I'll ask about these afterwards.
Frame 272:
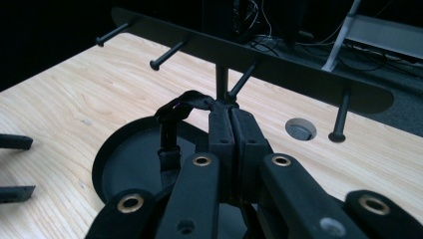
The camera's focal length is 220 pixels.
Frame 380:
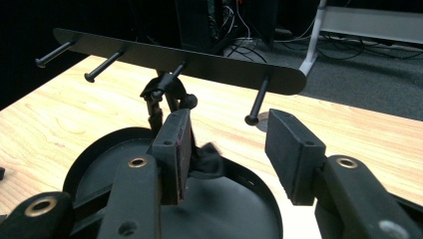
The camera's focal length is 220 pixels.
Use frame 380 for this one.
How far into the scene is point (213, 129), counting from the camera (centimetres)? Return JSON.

{"estimate_cm": 36.7}

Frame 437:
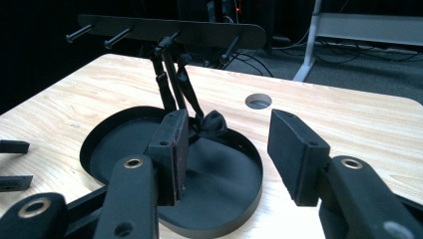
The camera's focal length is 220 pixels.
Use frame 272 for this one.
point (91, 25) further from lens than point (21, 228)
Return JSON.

{"estimate": true}

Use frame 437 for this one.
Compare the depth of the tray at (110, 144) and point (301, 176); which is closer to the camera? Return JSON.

{"estimate": "point (301, 176)"}

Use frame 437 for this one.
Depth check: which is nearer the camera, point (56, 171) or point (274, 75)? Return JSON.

{"estimate": "point (56, 171)"}

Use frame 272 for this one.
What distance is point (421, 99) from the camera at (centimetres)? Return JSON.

{"estimate_cm": 132.0}

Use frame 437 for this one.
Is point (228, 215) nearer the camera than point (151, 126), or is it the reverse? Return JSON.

{"estimate": "point (228, 215)"}

